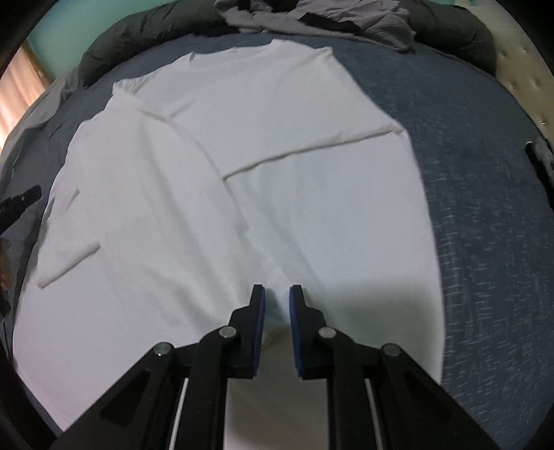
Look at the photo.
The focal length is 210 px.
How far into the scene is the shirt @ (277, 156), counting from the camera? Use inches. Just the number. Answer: 6.6
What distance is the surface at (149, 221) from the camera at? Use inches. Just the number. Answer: 6.1
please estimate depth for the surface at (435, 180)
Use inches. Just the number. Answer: 5.9
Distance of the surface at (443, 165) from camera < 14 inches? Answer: Yep.
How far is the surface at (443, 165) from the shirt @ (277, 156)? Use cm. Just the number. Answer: 16.8
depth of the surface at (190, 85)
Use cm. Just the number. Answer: 24.2
